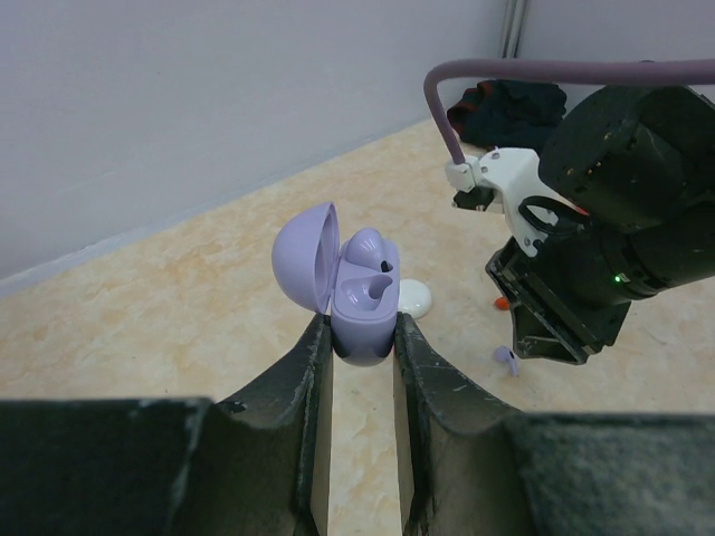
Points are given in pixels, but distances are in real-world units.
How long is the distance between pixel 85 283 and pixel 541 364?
1.709 ft

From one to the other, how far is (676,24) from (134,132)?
768 millimetres

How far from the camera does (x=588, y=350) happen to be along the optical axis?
30.0 centimetres

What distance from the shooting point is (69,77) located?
454 mm

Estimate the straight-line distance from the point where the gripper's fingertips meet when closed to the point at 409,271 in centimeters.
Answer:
37.5

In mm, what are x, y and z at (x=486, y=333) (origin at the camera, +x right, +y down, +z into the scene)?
(127, 67, 450)

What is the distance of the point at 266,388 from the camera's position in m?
0.09

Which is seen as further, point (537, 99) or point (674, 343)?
point (537, 99)

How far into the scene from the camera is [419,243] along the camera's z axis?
557 mm

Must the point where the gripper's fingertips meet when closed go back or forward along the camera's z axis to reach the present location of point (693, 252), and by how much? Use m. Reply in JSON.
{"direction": "forward", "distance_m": 0.070}

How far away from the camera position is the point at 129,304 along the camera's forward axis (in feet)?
1.62

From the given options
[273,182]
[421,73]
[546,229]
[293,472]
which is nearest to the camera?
[293,472]

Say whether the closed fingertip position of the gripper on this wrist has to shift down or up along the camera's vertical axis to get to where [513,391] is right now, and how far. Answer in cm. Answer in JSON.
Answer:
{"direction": "down", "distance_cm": 9.4}

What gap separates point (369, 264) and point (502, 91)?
0.73 m

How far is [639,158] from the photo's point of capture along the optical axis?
0.20m

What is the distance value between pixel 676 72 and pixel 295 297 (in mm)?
145

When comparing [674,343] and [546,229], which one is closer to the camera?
[546,229]

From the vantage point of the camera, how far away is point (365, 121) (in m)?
0.74

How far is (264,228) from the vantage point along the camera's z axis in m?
0.59

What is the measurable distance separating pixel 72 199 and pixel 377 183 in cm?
40.0

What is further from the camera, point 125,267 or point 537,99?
point 537,99

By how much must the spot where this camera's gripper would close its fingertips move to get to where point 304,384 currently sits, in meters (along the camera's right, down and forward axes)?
(-0.013, 0.005, -0.059)

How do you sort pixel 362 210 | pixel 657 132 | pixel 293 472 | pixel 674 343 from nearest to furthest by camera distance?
1. pixel 293 472
2. pixel 657 132
3. pixel 674 343
4. pixel 362 210

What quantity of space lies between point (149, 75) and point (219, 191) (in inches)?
7.13

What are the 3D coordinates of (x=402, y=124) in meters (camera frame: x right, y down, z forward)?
(0.072, -0.264, 0.798)

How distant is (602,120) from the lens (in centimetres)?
20.2

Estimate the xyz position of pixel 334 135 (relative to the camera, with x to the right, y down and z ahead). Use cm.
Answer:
(-4.7, -21.9, 71.7)
